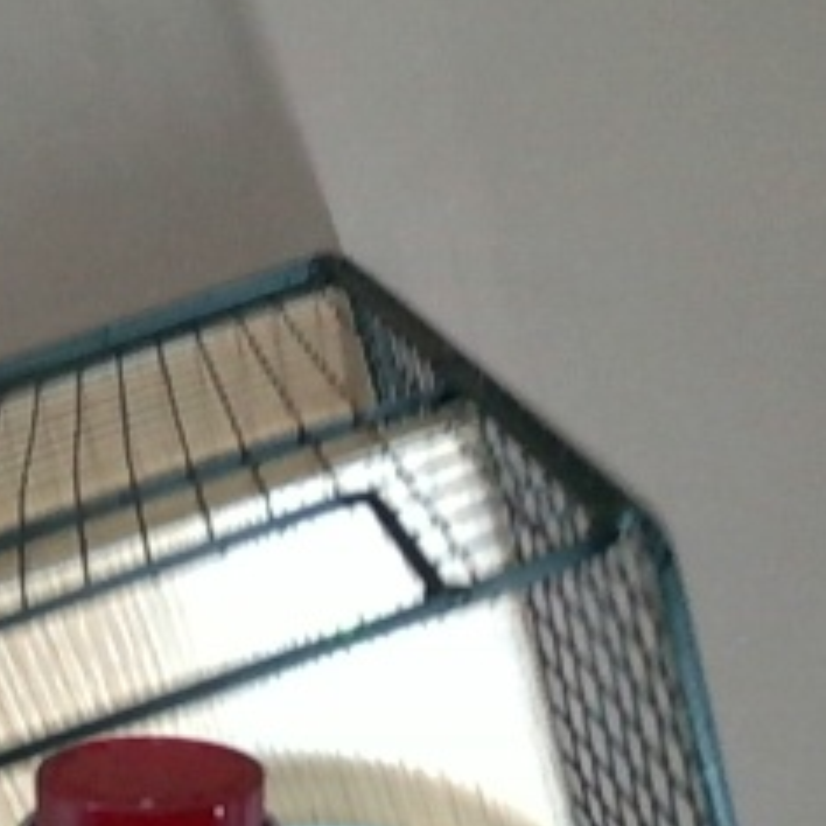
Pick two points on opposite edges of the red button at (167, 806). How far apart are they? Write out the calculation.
True size ≈ 2.2 cm
Opposite edges: (40, 806), (264, 806)
Apparent size = 264 - 40 = 224 px
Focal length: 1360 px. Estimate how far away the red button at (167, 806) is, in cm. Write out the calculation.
Distance from the camera = focal length * true size / apparent size = 1360 * 2.2 / 224 = 13.4 cm
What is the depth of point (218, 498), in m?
0.292
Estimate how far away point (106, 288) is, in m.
0.427
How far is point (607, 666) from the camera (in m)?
0.267
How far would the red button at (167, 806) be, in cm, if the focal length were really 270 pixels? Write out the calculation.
Distance from the camera = focal length * true size / apparent size = 270 * 2.2 / 224 = 2.7 cm
